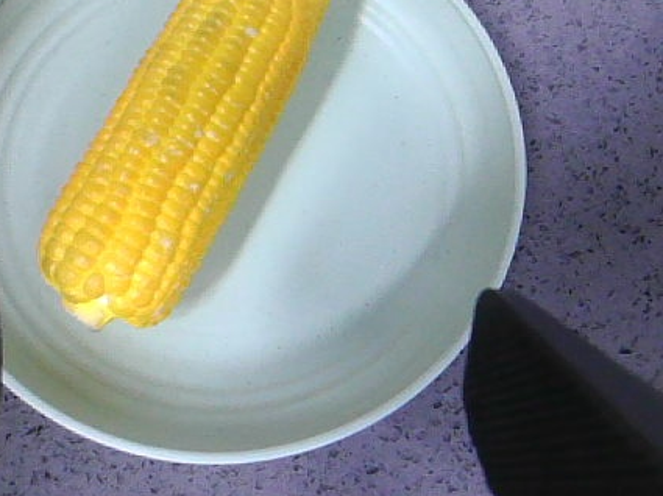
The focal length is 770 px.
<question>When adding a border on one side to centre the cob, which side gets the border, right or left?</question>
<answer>left</answer>
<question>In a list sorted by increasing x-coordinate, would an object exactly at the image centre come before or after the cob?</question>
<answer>after</answer>
